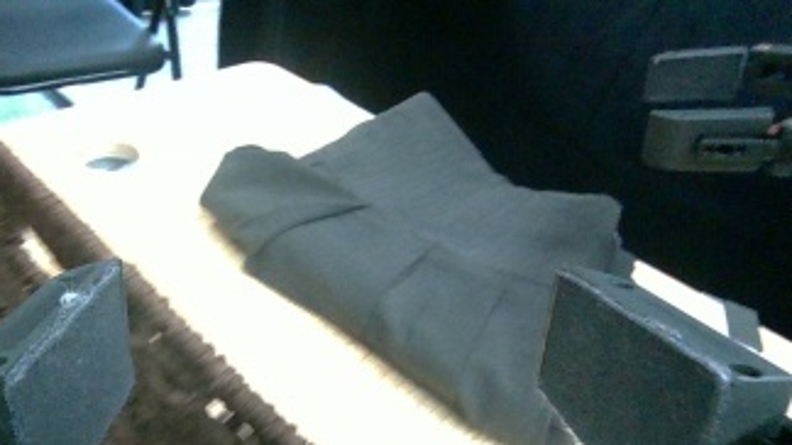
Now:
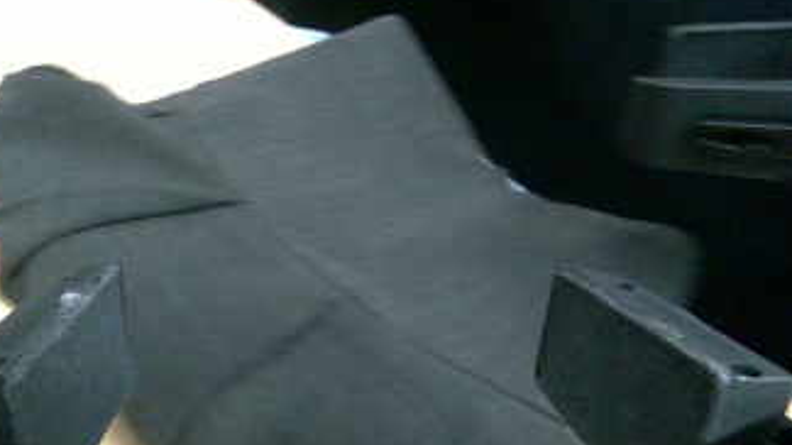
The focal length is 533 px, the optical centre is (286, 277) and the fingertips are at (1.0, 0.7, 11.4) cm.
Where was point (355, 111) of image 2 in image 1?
[413, 151]
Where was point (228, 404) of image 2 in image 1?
[392, 296]
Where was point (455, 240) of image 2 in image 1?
[483, 217]
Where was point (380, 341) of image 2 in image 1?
[456, 264]
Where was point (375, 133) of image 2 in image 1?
[426, 163]
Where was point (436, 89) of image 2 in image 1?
[456, 133]
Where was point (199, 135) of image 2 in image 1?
[336, 173]
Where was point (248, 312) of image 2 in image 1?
[388, 256]
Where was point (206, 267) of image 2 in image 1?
[360, 238]
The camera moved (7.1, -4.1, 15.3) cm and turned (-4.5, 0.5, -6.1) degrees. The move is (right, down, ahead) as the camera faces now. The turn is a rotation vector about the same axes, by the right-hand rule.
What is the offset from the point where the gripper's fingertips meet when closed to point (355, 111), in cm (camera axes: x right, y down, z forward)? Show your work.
In image 1: (413, 151)
Lens distortion: small
With the camera's turn undone = (413, 151) rotated by (4.5, -0.5, 6.1) degrees = (426, 121)
Shift in x = 426 − 355 = 71 px
Pixels from centre = 426 − 286 = 140 px
Depth = (focal length × move right − pixels from centre × move ahead) / shift = (533 × 7.1 − 140 × 15.3) / 71 = (3784.3 − 2142) / 71 = 1642.3 / 71 = 23.1 cm
Right of the camera = (x − centre x) × depth / focal length = (355 − 286) × 23.1 / 533 = 3.0 cm
Down from the camera = (y − centre y) × depth / focal length = (111 − 277) × 23.1 / 533 = -7.2 cm
Offset = (right, down, depth) − fingertips = (3.0, -7.2, 23.1) − (1.0, 0.7, 11.4) = (2.0, -7.9, 11.7) cm
If I closed now, would that point be between the fingertips? no
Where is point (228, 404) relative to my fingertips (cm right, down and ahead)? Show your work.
In image 1: (392, 296)
Lens distortion: small
With the camera's turn undone = (392, 296) rotated by (4.5, -0.5, 6.1) degrees = (387, 265)
Shift in x = 387 − 228 = 159 px
Pixels from centre = 387 − 286 = 101 px
Depth = (focal length × move right − pixels from centre × move ahead) / shift = (533 × 7.1 − 101 × 15.3) / 159 = (3784.3 − 1545.3) / 159 = 2239 / 159 = 14.1 cm
Right of the camera = (x − centre x) × depth / focal length = (228 − 286) × 14.1 / 533 = -1.5 cm
Down from the camera = (y − centre y) × depth / focal length = (404 − 277) × 14.1 / 533 = 3.4 cm
Offset = (right, down, depth) − fingertips = (-1.5, 3.4, 14.1) − (1.0, 0.7, 11.4) = (-2.5, 2.7, 2.7) cm
If I closed now, would that point be between the fingertips? no
